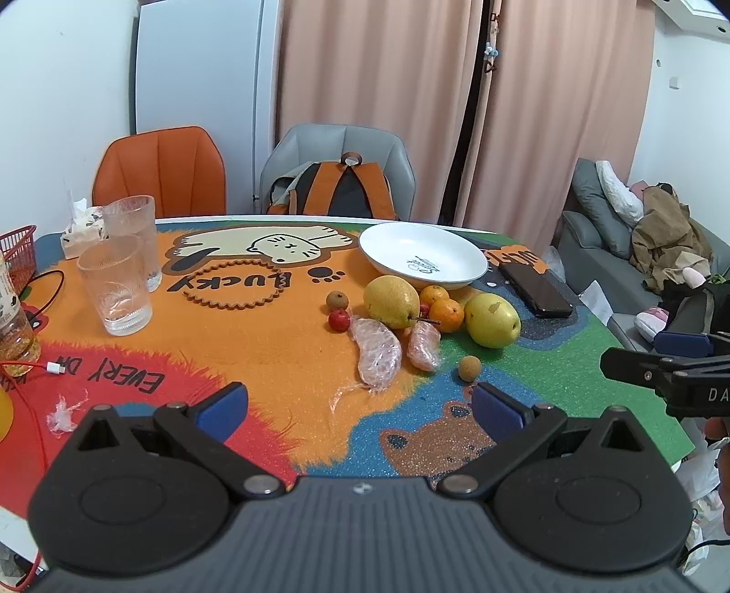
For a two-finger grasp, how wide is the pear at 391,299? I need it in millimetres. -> About 72 mm, judging by the image.
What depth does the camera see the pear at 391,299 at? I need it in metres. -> Roughly 0.37 m from the viewpoint.
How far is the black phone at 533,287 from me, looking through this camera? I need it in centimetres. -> Close to 52 cm.
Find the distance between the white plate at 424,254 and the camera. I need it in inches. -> Around 23 in.
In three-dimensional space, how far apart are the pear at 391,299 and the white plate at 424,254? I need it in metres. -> They're about 0.23 m apart.
